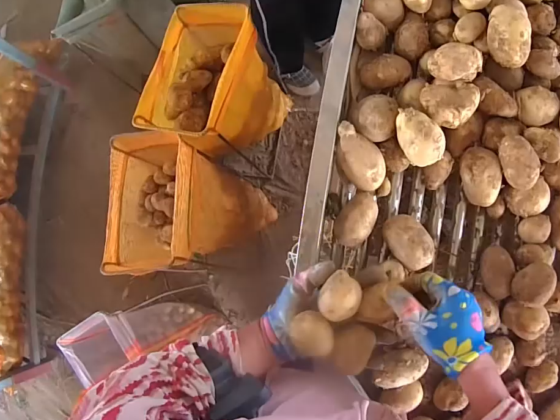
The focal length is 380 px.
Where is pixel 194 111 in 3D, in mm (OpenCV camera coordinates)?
(-234, -259, 963)

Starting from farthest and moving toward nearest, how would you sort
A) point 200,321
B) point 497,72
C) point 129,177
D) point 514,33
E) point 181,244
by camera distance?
point 200,321 → point 129,177 → point 181,244 → point 497,72 → point 514,33

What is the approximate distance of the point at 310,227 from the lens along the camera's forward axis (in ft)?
1.528

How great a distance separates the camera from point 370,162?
46.3 cm

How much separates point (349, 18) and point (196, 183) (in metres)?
0.492

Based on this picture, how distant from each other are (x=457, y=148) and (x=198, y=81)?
0.716 meters

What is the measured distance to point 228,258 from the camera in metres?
1.286

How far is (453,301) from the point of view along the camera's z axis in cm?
34.3

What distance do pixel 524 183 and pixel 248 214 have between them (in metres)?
0.853

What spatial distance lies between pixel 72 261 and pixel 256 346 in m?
1.297

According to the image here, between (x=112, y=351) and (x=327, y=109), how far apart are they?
0.876m

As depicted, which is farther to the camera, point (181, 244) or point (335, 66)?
point (181, 244)

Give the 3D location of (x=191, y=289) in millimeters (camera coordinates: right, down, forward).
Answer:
(-319, 274, 1290)

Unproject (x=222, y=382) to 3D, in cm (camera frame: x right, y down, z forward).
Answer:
(-6.9, 18.4, 37.4)

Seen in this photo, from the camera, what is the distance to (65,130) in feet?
4.713

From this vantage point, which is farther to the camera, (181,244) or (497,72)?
(181,244)

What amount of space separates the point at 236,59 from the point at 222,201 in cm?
38.4

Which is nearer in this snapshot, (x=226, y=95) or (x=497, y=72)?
(x=497, y=72)

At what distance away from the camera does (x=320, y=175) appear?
0.462 metres

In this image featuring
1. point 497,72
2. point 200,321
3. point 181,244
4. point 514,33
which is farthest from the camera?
point 200,321

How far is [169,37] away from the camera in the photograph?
0.781 metres

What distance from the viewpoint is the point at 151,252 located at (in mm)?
1025

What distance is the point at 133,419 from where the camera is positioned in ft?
0.889
